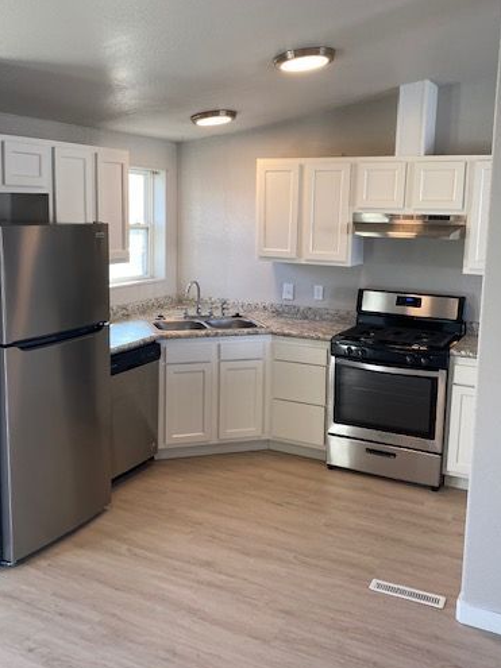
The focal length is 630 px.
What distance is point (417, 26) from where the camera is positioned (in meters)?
2.90

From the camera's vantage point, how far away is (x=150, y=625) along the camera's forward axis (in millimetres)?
2690

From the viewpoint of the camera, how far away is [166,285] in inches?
209

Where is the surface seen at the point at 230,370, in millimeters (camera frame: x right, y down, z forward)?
(-141, 249, 4371)

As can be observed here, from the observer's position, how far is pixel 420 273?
4.45 metres

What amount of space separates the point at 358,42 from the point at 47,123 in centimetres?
202

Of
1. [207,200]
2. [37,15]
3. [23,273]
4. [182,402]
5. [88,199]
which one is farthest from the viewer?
[207,200]

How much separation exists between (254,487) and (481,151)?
2645 millimetres

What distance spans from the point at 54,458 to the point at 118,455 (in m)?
0.76

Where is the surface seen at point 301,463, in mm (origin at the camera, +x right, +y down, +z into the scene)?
(353, 893, 4440)

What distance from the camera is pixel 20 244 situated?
2.82m

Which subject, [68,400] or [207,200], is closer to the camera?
[68,400]

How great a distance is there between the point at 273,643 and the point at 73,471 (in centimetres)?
133

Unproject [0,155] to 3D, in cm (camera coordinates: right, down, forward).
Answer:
(-118, -84, 291)

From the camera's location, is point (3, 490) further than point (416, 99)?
No

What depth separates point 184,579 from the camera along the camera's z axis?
9.93ft

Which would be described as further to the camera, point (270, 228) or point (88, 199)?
point (270, 228)

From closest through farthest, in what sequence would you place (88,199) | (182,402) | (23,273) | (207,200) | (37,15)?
(37,15) < (23,273) < (88,199) < (182,402) < (207,200)

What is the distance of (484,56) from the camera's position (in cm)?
350

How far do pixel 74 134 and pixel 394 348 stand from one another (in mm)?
2525

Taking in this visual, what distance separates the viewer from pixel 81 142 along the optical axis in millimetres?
4212

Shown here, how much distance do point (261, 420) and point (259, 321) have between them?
2.37 feet

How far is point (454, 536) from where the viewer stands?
11.5 ft
